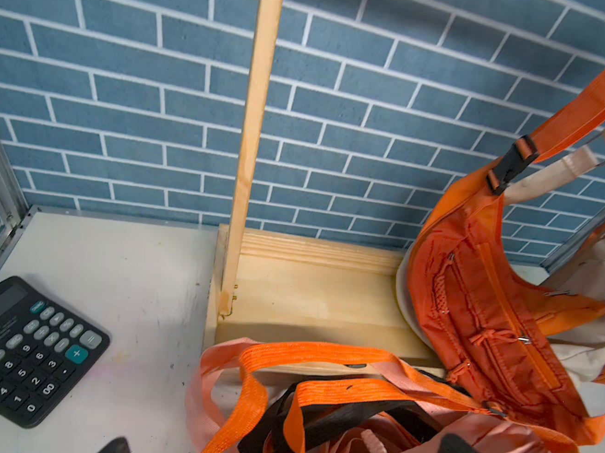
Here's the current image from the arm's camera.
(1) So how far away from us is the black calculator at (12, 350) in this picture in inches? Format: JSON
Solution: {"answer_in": 12.3}
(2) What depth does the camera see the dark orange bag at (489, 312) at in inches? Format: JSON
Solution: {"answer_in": 17.4}
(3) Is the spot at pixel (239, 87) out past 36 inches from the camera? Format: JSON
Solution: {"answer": false}
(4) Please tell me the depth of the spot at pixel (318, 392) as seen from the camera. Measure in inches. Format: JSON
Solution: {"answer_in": 12.1}
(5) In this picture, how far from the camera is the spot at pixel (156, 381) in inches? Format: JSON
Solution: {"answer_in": 13.9}
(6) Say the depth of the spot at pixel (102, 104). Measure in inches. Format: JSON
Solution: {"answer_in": 17.9}
